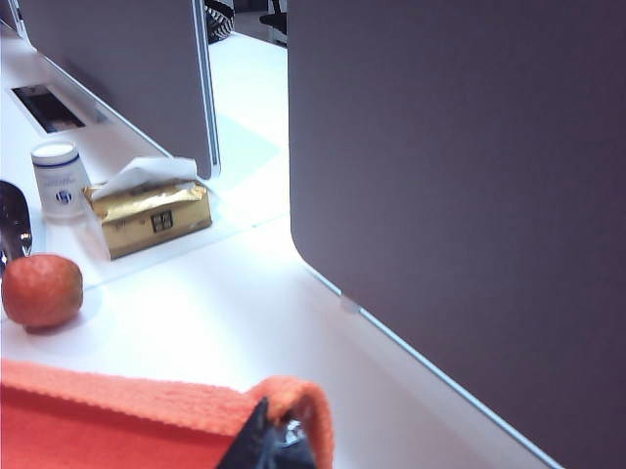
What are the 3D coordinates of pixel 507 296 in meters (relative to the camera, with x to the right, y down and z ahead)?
(0.130, 0.044, 0.309)

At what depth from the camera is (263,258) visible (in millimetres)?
559

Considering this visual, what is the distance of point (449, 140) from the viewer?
0.984 ft

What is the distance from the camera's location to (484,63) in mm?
263

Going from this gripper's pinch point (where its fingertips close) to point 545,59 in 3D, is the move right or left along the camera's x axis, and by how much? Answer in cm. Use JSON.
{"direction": "right", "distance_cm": 12.9}

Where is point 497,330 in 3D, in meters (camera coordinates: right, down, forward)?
(0.131, 0.072, 0.327)

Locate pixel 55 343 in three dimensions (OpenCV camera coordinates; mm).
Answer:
(-256, 107, 434)

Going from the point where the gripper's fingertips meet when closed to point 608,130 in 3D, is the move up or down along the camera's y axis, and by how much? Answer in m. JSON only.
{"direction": "up", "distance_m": 0.089}

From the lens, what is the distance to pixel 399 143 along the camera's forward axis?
335mm

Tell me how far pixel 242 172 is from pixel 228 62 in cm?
79.7

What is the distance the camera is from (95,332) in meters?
0.45

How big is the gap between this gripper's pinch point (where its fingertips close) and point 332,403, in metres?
0.32

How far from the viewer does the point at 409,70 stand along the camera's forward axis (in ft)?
1.00

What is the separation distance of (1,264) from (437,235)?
48.4 cm

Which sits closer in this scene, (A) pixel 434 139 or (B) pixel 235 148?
(A) pixel 434 139

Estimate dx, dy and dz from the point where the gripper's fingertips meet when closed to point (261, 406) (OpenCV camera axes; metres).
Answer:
(-0.003, -0.002, -0.006)

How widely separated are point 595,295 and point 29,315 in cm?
45.9

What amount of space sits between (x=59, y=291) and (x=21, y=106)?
2.607ft

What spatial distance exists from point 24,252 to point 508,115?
20.83 inches

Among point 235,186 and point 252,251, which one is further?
point 235,186

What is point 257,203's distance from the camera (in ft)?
2.20

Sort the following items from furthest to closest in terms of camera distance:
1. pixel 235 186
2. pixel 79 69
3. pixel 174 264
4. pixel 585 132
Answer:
1. pixel 79 69
2. pixel 235 186
3. pixel 174 264
4. pixel 585 132

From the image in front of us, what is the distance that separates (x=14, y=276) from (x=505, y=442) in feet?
1.49

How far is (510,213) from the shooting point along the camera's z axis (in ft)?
0.93

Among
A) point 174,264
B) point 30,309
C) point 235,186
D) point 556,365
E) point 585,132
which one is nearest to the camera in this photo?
point 585,132

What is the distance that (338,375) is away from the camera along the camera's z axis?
414 mm

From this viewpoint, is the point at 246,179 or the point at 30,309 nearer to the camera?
the point at 30,309
